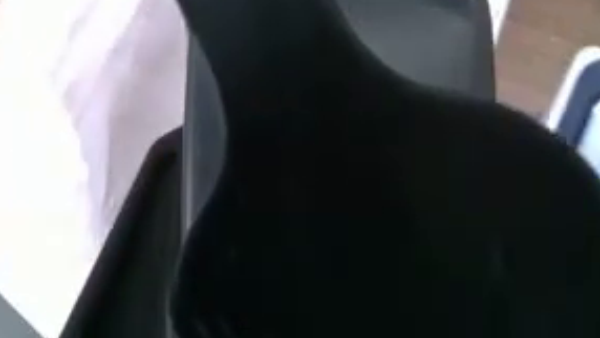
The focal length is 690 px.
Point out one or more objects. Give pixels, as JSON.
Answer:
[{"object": "dark box", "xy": [426, 30]}]

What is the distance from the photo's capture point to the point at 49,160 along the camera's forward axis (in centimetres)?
30.7

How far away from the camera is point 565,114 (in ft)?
0.947

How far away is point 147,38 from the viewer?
1.228 ft

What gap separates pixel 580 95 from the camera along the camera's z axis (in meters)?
0.290
